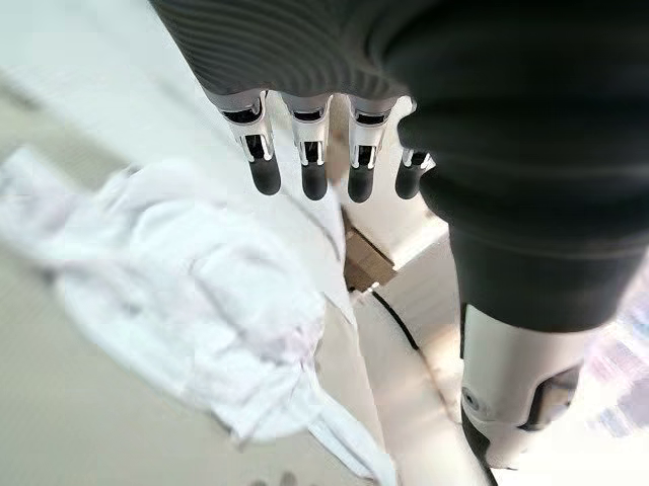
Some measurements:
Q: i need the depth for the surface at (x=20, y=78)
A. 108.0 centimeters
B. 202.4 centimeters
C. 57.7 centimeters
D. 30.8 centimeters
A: D.
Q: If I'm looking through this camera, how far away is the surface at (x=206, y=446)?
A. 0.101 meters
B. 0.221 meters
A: B.
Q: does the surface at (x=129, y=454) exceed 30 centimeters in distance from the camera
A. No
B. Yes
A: A.
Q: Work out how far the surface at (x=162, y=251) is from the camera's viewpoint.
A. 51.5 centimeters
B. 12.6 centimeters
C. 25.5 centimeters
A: C.
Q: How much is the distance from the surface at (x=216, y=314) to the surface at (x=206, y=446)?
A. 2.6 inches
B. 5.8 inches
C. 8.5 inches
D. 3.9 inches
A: D.
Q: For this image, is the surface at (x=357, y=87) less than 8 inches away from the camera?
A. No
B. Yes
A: B.
